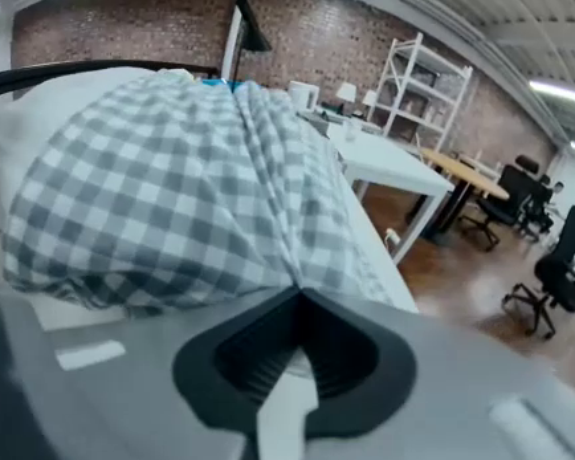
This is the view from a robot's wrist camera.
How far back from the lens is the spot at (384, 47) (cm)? 186.0 centimetres
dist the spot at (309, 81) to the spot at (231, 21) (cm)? 137.0 centimetres
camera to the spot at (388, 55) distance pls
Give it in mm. 1916 millimetres
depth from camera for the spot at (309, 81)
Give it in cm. 224.5 centimetres
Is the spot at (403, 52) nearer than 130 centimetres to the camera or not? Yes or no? no
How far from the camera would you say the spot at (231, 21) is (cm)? 171.9 centimetres
